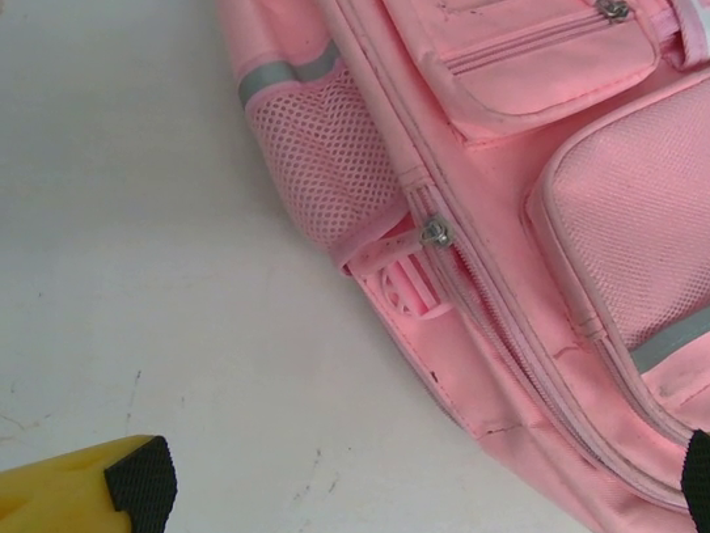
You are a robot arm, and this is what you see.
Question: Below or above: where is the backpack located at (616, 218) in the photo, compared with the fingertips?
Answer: above

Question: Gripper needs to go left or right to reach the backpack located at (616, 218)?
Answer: right

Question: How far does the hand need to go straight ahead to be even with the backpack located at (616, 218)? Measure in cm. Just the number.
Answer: 12.8

